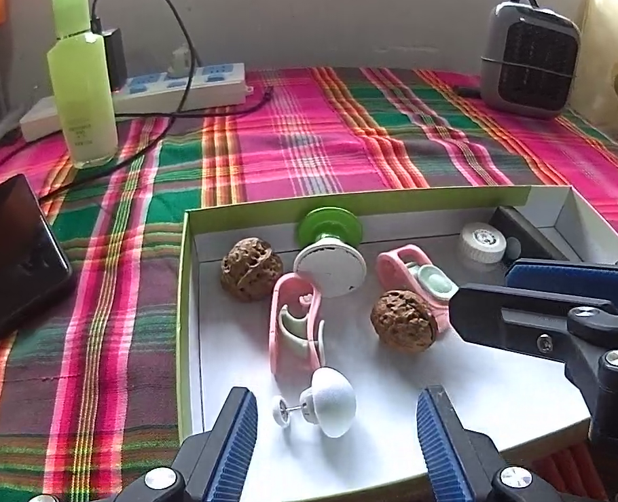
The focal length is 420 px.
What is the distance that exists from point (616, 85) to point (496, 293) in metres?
0.733

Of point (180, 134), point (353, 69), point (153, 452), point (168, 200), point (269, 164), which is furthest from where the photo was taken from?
point (353, 69)

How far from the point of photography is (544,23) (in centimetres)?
35.7

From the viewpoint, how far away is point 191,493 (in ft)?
0.229

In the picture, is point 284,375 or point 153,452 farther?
point 284,375

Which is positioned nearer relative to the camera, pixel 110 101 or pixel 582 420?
pixel 582 420

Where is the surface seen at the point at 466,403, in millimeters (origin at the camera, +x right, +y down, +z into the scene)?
(67, 65, 162)

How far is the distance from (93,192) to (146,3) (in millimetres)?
357

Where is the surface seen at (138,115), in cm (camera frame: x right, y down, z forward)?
(-16.2, -13.1, 36.1)

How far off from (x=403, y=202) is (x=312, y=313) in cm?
8.9

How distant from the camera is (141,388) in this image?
0.166 meters

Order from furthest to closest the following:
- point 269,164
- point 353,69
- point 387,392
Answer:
point 353,69 → point 269,164 → point 387,392

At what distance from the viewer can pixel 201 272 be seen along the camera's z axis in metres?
0.217

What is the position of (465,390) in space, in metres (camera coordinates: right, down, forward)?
(0.069, 0.060, 0.167)

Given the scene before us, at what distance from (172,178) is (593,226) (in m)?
0.289

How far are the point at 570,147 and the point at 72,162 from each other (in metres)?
0.491

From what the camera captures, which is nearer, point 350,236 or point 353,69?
point 350,236

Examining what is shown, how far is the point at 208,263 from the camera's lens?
0.222m

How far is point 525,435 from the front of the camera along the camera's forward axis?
0.148m

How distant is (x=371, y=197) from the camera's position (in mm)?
219

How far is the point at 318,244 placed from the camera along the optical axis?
187mm

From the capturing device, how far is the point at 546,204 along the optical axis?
244 mm

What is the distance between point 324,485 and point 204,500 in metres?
0.082
